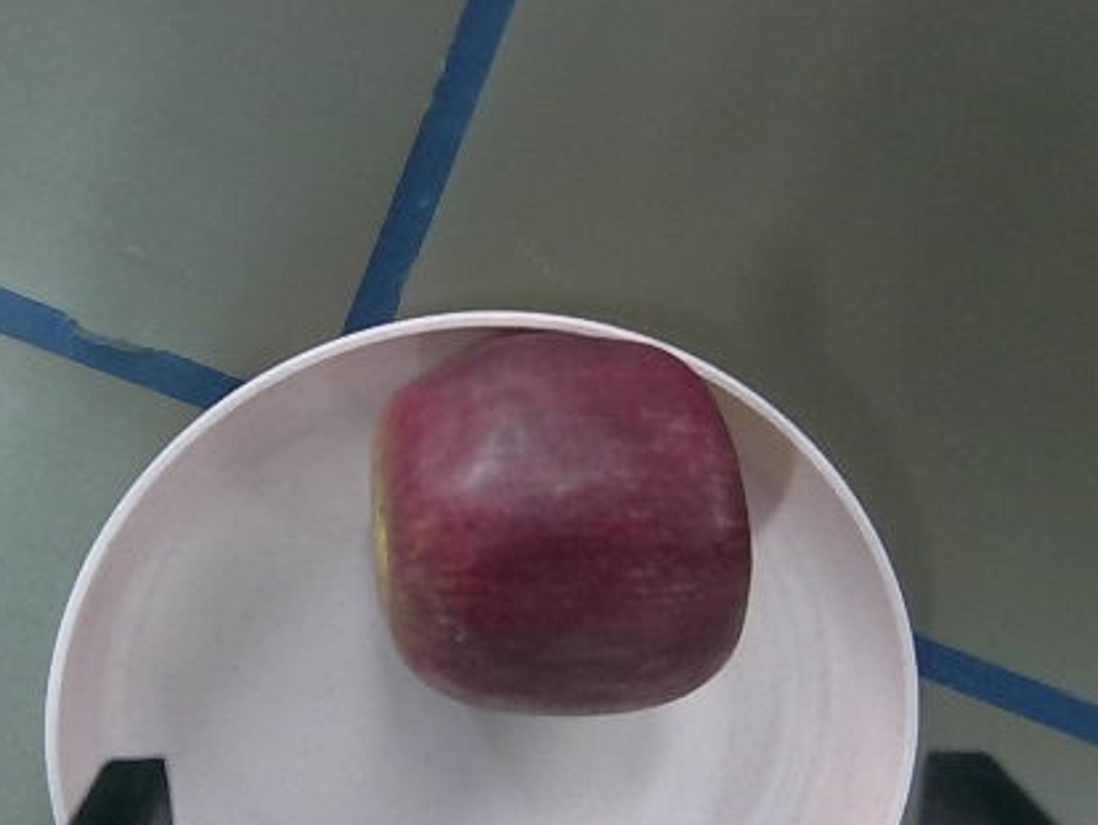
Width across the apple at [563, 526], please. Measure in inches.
I'd put it at 2.7 in.

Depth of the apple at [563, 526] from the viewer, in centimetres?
Close to 21.5 cm.

